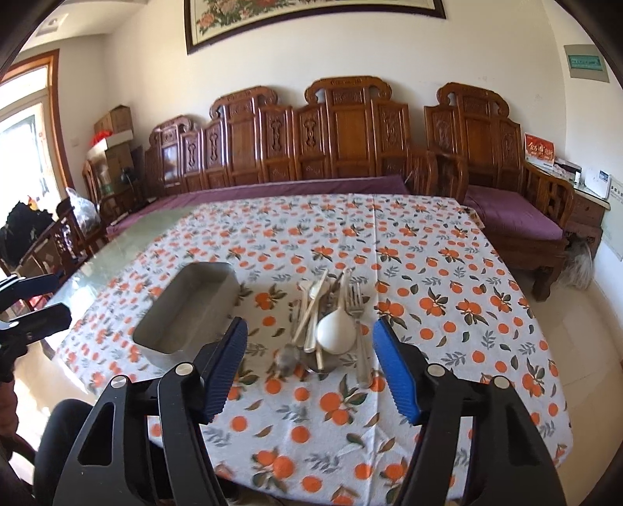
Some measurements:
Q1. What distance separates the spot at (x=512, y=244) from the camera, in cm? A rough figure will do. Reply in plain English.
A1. About 73 cm from the camera.

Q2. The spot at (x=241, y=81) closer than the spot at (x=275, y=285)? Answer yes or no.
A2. No.

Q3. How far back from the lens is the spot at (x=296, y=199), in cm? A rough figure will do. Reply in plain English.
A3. Roughly 80 cm.

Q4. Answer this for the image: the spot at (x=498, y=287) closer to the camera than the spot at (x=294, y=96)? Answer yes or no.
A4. Yes.

